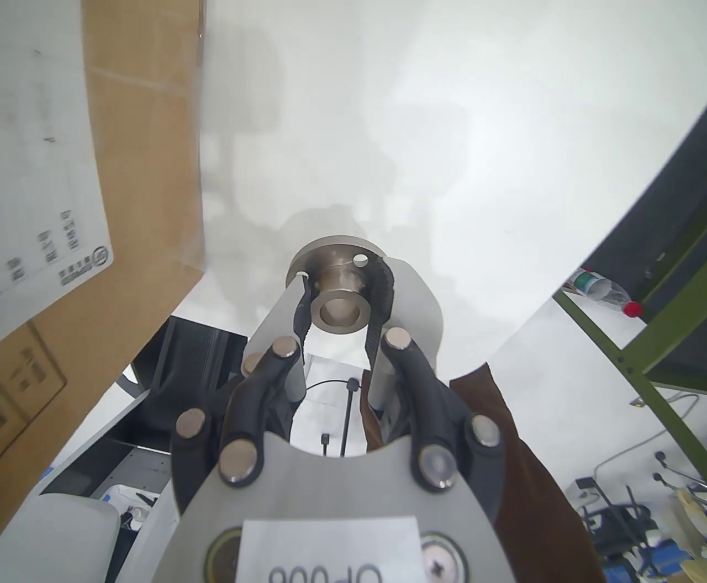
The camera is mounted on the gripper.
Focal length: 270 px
<question>The spot at (63,338) is how far from the camera?</question>
<answer>8 cm</answer>
<question>What is the depth value of the metal bushing @ (336,311)?</question>
<answer>14 cm</answer>
<question>What's the z-distance of the spot at (148,333) from the camera?</question>
<answer>13 cm</answer>
<question>How much greater is the camera distance to the spot at (550,213) than to the spot at (596,88)?</question>
<answer>4 cm</answer>
<question>Between the spot at (124,366) and the spot at (187,488), which is further from where the shot was taken?</question>
<answer>the spot at (124,366)</answer>
<question>please estimate depth for the spot at (482,302)</question>
<answer>18 cm</answer>
<question>How distant is the spot at (124,366) from the metal bushing @ (336,311)?</question>
<answer>10 cm</answer>
